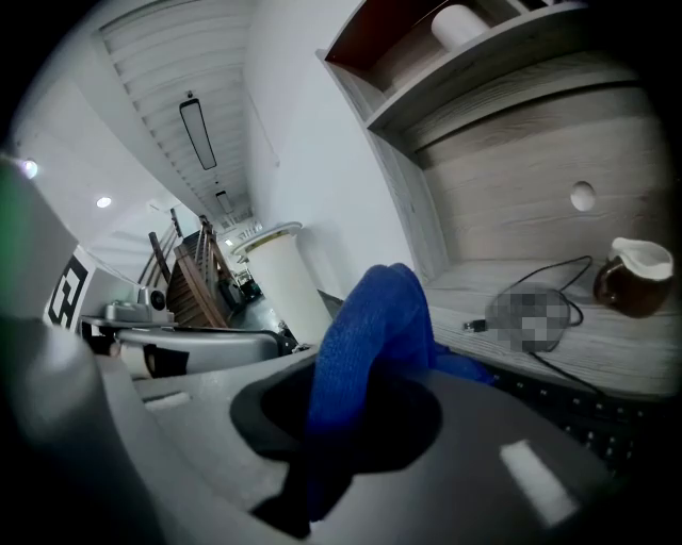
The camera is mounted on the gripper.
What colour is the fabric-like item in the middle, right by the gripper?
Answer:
Blue
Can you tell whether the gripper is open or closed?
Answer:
No, its jaws can't be made out clearly enough to tell whether it is open or closed.
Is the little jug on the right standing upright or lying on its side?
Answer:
Standing upright
State how much farther from the camera the spot at pixel [199, 248] is than the spot at pixel [470, 253]. [meters] Number only.
Answer:
1.973
